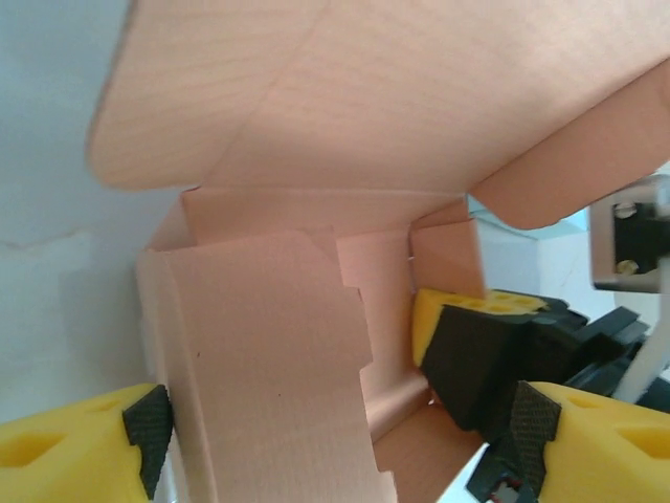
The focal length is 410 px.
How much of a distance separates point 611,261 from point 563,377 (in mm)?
47

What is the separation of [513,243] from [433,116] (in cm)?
26.9

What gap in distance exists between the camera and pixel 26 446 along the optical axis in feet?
0.233

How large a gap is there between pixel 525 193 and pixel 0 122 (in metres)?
0.178

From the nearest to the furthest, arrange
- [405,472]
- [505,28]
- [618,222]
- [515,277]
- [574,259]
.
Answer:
1. [505,28]
2. [618,222]
3. [405,472]
4. [515,277]
5. [574,259]

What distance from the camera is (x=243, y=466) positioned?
87 millimetres

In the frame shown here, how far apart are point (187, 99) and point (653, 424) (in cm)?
9.6

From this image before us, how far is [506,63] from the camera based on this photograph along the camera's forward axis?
0.329ft

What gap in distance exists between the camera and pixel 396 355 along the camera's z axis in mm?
206

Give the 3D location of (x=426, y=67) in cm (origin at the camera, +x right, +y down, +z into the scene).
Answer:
(2.0, -4.0, 8.9)

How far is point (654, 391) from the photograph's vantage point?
0.474 feet

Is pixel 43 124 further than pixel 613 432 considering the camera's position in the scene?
Yes

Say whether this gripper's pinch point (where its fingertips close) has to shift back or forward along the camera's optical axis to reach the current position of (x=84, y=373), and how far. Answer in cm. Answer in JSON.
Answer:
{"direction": "forward", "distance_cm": 1.9}

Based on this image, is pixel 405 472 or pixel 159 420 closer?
pixel 159 420

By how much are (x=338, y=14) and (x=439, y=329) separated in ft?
0.510

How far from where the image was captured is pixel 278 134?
8.9cm

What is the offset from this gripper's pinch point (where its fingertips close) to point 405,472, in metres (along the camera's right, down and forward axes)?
(0.028, 0.058, 0.079)

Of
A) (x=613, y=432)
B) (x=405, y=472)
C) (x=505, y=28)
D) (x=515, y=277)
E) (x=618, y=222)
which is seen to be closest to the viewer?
(x=613, y=432)

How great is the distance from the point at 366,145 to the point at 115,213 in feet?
0.254

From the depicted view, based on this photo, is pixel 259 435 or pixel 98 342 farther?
pixel 98 342

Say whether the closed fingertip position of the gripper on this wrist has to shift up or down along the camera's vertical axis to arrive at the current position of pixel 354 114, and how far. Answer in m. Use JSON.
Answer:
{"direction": "up", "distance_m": 0.066}

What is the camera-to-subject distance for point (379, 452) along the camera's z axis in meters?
0.184

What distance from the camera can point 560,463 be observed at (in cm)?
7.5

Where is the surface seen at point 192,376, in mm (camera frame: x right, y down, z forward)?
(-29, 25, 83)

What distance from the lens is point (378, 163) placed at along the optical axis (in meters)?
0.127

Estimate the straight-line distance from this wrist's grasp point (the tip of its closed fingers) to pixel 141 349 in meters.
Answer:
0.067

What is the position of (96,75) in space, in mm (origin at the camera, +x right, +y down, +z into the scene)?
(-72, -53, 123)
